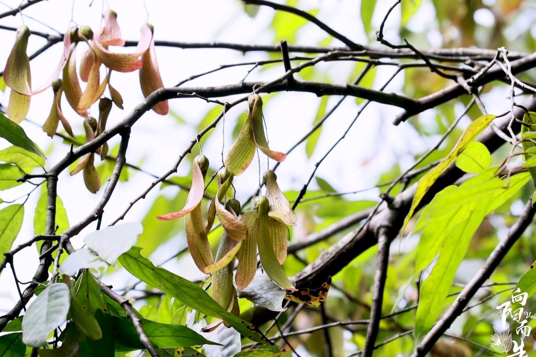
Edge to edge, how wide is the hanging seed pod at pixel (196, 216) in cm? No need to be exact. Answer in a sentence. Edge to edge, the hanging seed pod at pixel (196, 216) spans 2 centimetres.
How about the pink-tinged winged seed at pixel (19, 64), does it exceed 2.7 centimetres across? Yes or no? no
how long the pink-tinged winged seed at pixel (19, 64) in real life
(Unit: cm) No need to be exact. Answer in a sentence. In the real world, the longest dimension of the pink-tinged winged seed at pixel (19, 64) is about 5 centimetres.
